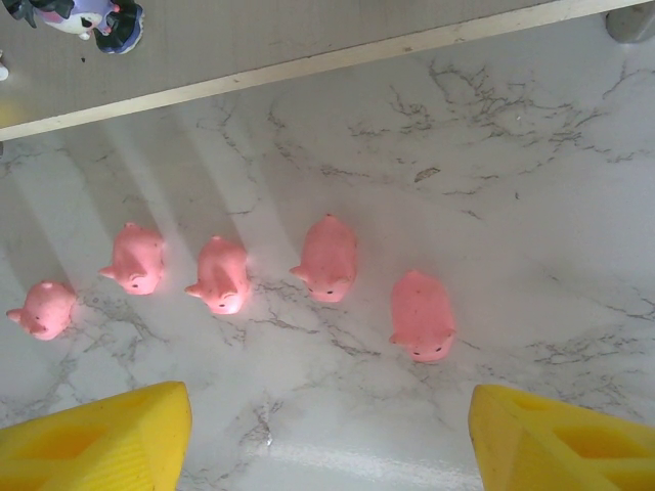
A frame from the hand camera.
Q: How far do you have to raise or lower the gripper, in its own frame, to point straight at the dark plastic figurine? (in mm) Just the number. Positive means down.
A: -92
Q: Can you confirm the pink pig at (422, 312) lies to the right of the end effector?
A: Yep
Q: Left or right: where is the dark plastic figurine relative to the jaws?
A: left
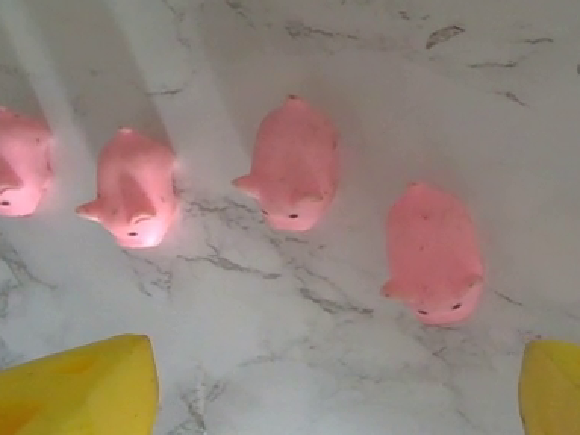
Q: Can you confirm the pink pig at (293, 179) lies to the right of the end effector?
A: Nope
